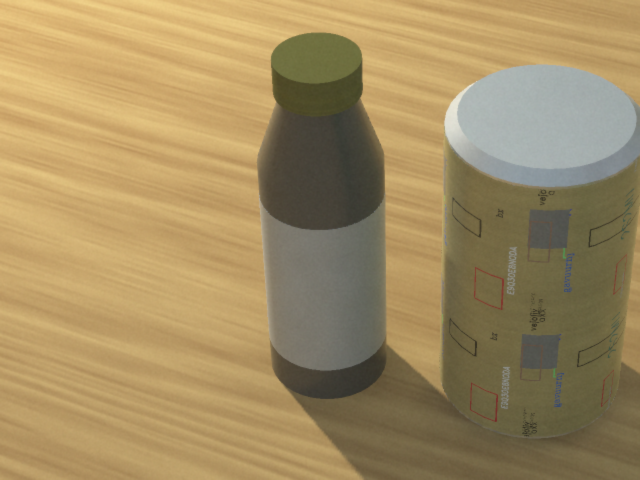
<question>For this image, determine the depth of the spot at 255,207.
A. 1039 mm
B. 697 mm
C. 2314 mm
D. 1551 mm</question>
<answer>B</answer>
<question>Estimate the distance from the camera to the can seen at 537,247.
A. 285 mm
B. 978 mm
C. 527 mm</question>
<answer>C</answer>
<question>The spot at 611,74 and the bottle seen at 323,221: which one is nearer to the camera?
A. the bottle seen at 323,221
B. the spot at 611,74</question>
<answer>A</answer>
